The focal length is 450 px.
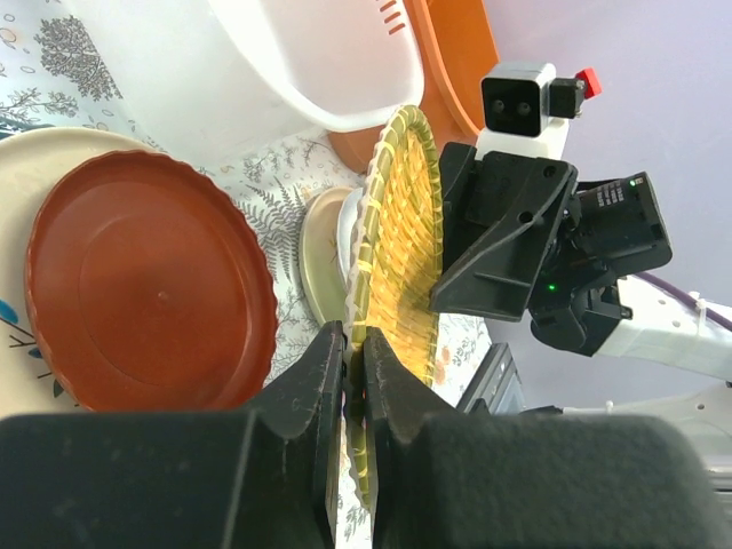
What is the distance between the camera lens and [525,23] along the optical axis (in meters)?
0.699

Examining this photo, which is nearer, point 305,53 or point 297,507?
point 297,507

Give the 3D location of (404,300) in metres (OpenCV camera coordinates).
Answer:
(0.025, 0.011, 0.235)

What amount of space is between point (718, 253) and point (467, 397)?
44.0 centimetres

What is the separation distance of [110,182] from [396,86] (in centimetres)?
29.5

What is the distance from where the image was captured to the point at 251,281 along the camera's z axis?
0.339 m

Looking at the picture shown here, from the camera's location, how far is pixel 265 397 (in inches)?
3.34

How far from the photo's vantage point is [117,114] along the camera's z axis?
0.334 meters

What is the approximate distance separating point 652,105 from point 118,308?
753mm

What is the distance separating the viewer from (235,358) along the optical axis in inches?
12.31

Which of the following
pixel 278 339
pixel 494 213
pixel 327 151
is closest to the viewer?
pixel 494 213

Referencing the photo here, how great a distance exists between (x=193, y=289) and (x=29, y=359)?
10.6 cm

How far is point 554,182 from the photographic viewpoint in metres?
0.259

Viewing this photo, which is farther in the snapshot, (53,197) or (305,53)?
(305,53)

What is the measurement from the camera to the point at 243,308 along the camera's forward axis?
33.2 centimetres

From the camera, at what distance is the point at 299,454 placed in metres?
0.057

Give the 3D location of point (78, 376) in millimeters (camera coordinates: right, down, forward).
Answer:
(-133, 47, 212)

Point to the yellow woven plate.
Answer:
(402, 229)
